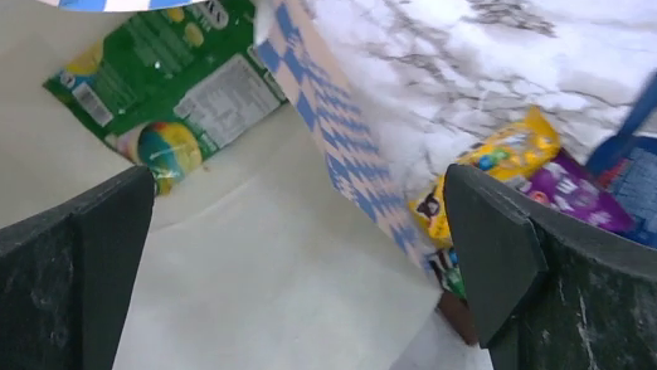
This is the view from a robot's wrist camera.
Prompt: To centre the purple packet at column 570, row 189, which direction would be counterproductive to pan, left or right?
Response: left

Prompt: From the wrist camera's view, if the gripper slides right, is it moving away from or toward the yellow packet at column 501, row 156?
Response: toward

